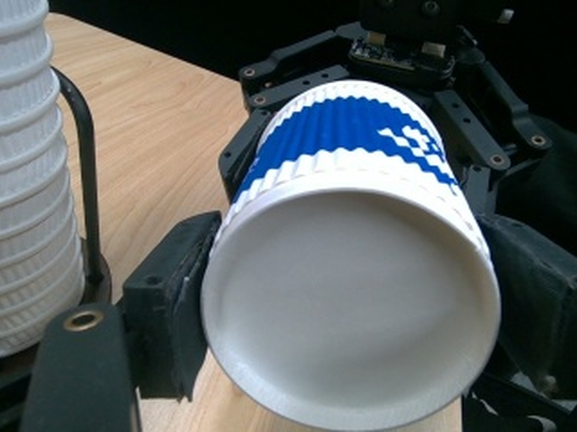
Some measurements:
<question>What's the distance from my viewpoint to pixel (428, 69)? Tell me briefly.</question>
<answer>Close to 16.3 cm.</answer>
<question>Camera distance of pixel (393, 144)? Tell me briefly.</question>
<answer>The camera is 7.7 cm from pixel (393, 144).</answer>
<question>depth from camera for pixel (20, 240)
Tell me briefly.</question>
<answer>16.0 cm or so.</answer>
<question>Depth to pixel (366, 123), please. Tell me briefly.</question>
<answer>Roughly 8.5 cm from the viewpoint.</answer>
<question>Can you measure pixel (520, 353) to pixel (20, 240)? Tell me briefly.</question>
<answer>17.6 cm</answer>
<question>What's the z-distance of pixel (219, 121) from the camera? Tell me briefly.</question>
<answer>It's roughly 44.0 cm from the lens.</answer>
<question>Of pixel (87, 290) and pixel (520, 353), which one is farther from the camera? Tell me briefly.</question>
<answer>It's pixel (87, 290).</answer>
